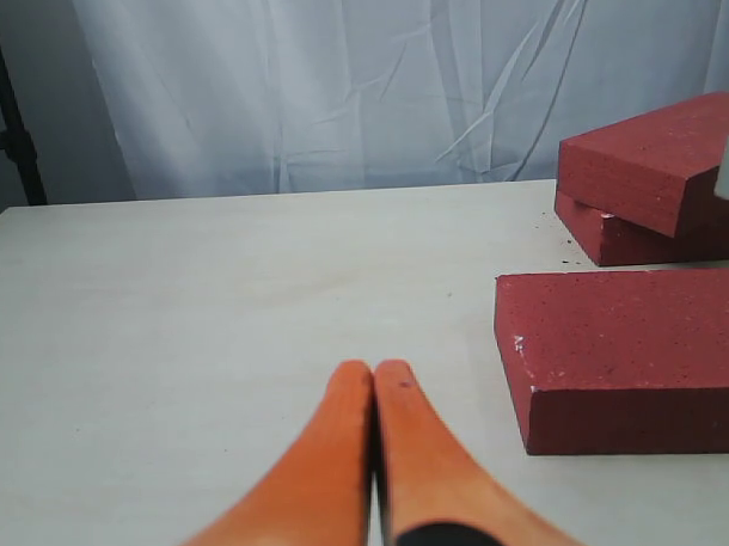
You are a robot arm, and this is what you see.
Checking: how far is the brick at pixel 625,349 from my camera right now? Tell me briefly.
About 34.4 centimetres.
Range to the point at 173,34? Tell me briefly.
Roughly 64.5 centimetres.
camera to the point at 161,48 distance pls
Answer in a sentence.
The camera is 65.3 centimetres from the point at 161,48.
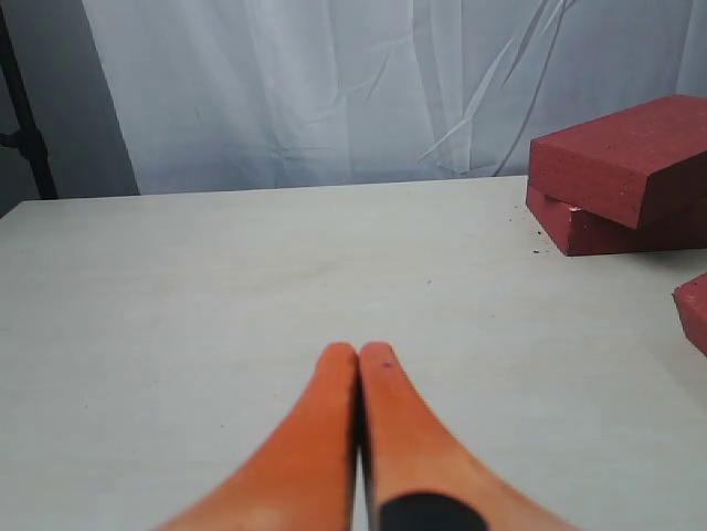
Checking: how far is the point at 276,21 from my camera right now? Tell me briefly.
About 64.1 centimetres.
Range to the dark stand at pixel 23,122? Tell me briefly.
Roughly 70.4 centimetres.
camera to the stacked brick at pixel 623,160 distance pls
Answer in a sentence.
The camera is 46.5 centimetres from the stacked brick at pixel 623,160.
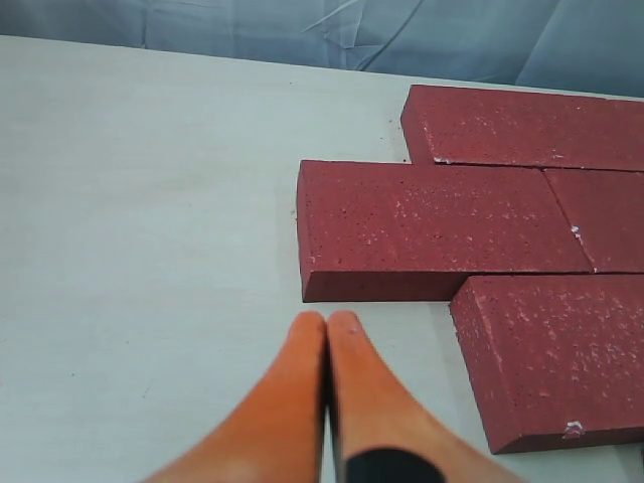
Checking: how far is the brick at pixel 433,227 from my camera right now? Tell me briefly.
About 41.7 centimetres.
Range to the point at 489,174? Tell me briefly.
Roughly 46.7 centimetres.
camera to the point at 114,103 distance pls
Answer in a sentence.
The camera is 52.1 centimetres from the point at 114,103.
